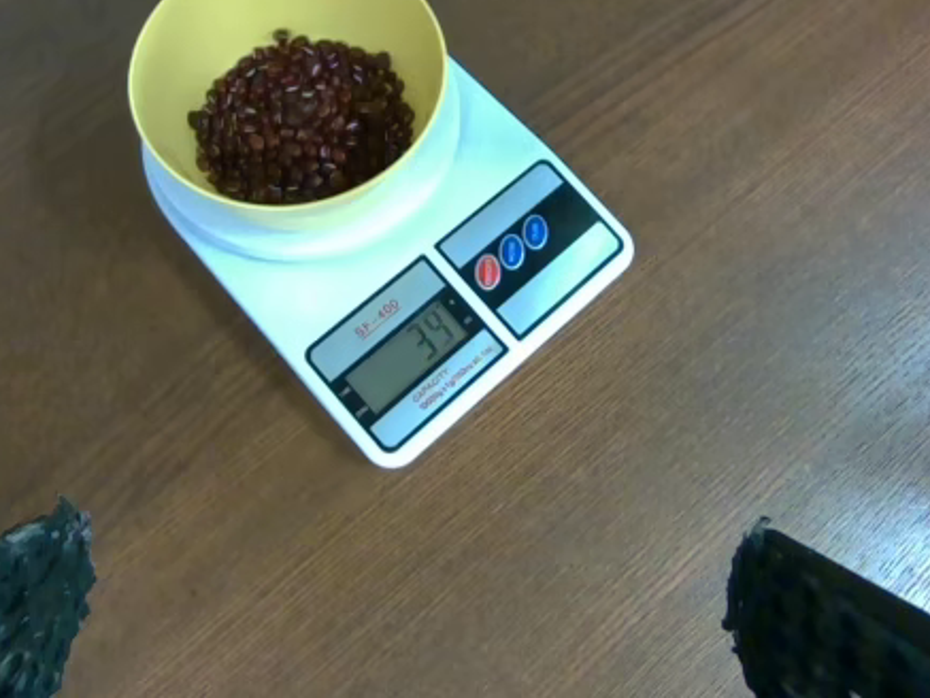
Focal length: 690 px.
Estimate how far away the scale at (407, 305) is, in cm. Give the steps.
True size ≈ 15.0 cm
Opposite edges: (258, 323), (503, 108)
Size in pixels = √((503 − 258)² + (323 − 108)²) = 326 px
Distance from the camera = focal length × true size ÷ size in pixels = 690 × 15.0 ÷ 326 = 31.7 cm
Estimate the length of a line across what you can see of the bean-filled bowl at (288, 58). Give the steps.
True size ≈ 11.7 cm
Opposite edges: (135, 52), (435, 113)
Size in pixels = √((435 − 135)² + (113 − 52)²) = 306 px
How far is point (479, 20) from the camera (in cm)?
37.0
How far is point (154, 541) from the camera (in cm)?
28.4
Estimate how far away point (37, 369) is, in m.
0.31
